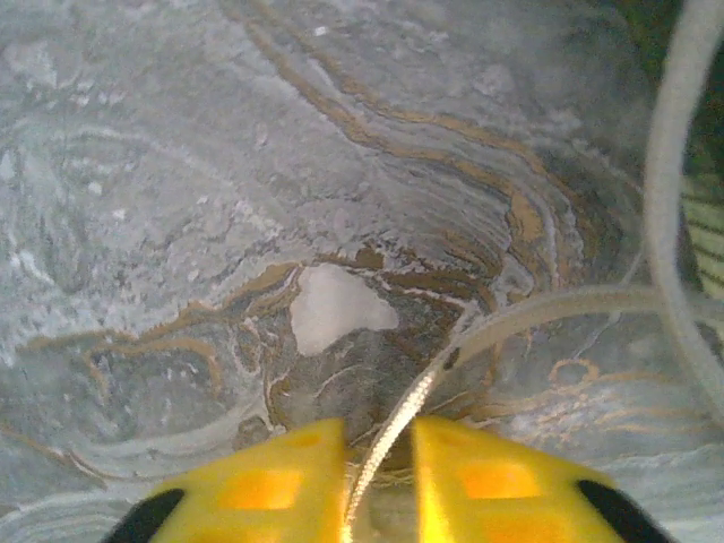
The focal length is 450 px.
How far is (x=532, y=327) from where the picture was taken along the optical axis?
9.0 cm

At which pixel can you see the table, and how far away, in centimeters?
(170,170), 8.8 centimeters

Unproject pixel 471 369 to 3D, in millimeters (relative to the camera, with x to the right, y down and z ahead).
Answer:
(21, 20, 92)

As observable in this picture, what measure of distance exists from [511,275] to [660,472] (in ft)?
0.178

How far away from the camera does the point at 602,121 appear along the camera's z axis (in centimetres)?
8.4

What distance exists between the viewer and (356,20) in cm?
8.3

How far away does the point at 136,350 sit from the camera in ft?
0.306

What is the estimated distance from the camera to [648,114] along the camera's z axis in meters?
0.084

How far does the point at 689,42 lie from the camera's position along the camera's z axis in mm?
79

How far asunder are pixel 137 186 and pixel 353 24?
5.3 centimetres

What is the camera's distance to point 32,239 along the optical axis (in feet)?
0.297

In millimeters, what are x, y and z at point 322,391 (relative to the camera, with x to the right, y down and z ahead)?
(-9, 25, 93)

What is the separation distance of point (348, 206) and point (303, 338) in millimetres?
29

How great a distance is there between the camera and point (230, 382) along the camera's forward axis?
94 millimetres

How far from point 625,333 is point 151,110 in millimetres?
105
